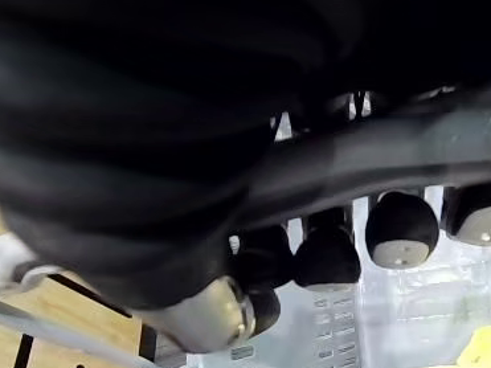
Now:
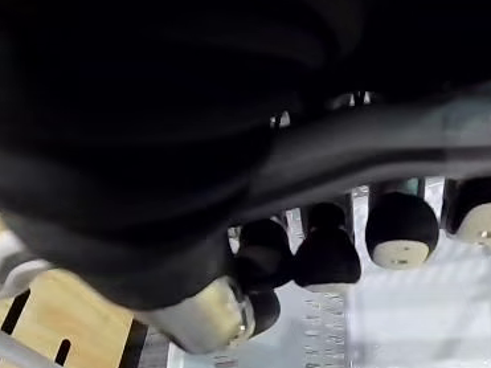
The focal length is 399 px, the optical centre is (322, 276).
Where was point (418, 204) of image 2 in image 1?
on the gripper
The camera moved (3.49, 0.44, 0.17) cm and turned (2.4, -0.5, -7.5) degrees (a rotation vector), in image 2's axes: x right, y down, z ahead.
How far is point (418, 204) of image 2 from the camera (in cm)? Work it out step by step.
In image 1: it moves with the camera, so can't triangulate
Depth by eye ≈ 10.4 cm
